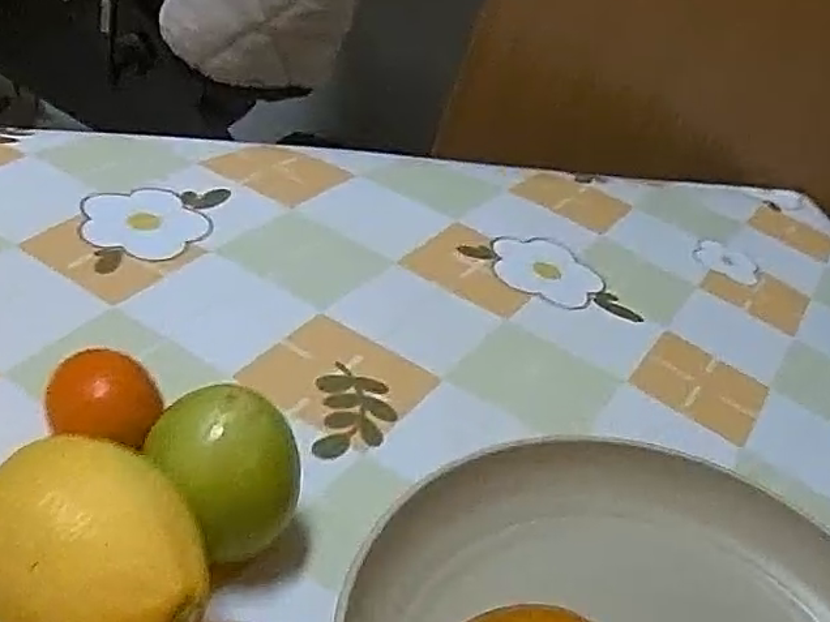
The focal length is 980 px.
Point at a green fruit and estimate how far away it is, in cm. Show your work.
Location: (225, 445)
Endpoints: (189, 394), (276, 536)
Span in the image = √((276 − 189)² + (536 − 394)²) = 167 px
Actual span ≈ 4.5 cm
Depth = focal length × actual span / span in the image = 980 × 4.5 / 167 = 26.4 cm
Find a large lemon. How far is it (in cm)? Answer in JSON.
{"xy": [80, 545], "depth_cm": 19.8}
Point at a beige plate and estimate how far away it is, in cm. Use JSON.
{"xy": [681, 557], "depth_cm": 32.2}
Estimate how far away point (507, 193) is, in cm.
49.0
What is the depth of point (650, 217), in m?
0.524
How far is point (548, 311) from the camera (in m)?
0.418
